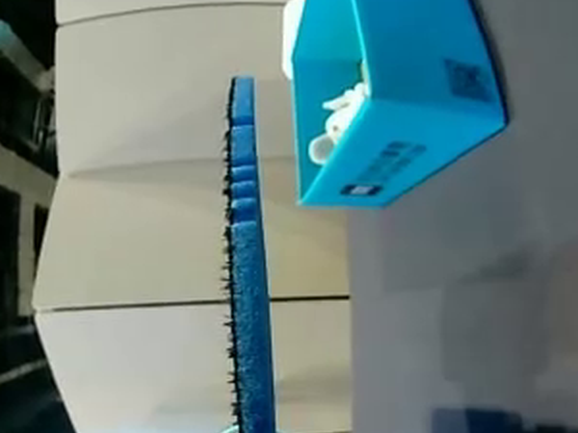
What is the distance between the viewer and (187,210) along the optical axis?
1.752 meters

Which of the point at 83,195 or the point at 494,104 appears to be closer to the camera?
the point at 494,104

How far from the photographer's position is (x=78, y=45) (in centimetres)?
170.1

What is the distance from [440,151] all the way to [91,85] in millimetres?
1830

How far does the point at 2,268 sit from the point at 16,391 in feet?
6.821

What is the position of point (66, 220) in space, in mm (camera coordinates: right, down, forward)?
(-1011, -31, 1674)

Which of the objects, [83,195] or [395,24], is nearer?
[395,24]

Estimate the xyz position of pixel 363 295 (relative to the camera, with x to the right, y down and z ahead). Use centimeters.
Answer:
(14.9, 15.4, 78.8)

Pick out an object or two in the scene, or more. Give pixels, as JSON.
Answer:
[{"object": "insole", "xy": [247, 293]}]

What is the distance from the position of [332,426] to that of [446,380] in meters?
1.612

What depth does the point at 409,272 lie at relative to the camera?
57.4cm

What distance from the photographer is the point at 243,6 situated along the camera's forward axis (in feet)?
5.858

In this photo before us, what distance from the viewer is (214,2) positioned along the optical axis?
1757mm

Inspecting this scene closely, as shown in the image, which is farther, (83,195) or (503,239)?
(83,195)

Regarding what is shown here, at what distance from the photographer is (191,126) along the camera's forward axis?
1885mm

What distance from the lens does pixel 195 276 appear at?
1592 mm

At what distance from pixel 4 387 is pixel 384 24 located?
23.287ft

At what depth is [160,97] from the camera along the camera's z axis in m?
1.828
